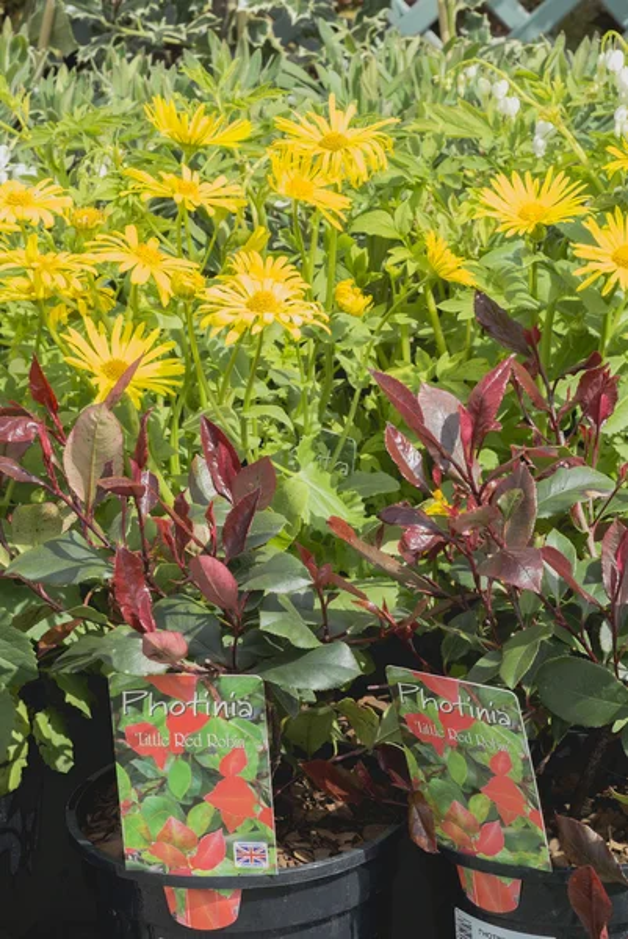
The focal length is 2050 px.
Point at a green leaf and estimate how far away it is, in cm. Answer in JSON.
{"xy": [314, 669], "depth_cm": 114.7}
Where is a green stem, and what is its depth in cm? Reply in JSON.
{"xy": [249, 393], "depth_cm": 129.9}
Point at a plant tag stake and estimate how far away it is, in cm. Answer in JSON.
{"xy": [475, 777], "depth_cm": 116.3}
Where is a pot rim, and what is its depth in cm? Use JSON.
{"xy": [213, 883], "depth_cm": 118.2}
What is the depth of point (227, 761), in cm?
116.9
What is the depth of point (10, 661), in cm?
120.0
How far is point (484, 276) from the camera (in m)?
1.438
